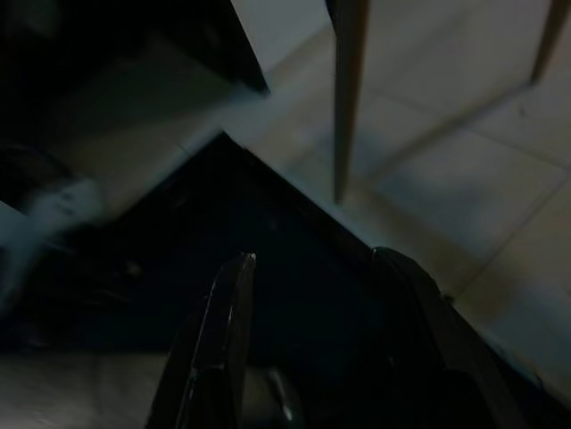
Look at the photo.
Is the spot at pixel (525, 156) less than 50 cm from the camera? no
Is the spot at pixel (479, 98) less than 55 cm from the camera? no
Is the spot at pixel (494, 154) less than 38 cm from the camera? no
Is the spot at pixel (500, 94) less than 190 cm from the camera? yes
